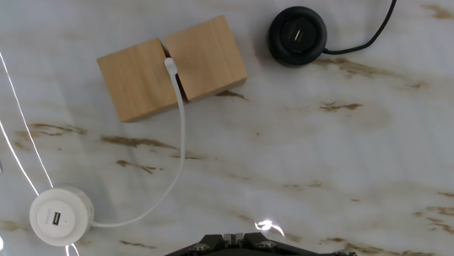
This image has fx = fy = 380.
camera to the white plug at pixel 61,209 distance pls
about 383 mm
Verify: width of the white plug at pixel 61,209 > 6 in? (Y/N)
N
